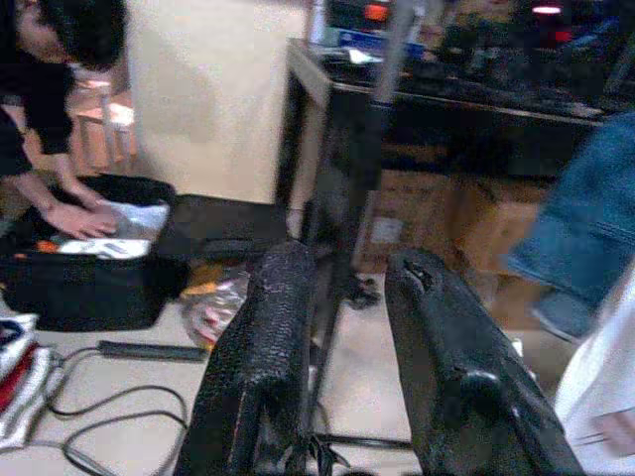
Camera-to-surface at x=555, y=236 range? Round it.
64cm
Is the surface at x=491, y=329 set back farther from the camera than the surface at x=7, y=391? Yes or no?
no
Of the surface at x=324, y=131 and the surface at x=350, y=14, which has the smaller depth?
the surface at x=324, y=131
Depth comparison between the surface at x=435, y=357 and the surface at x=518, y=44: which is farther?
the surface at x=518, y=44
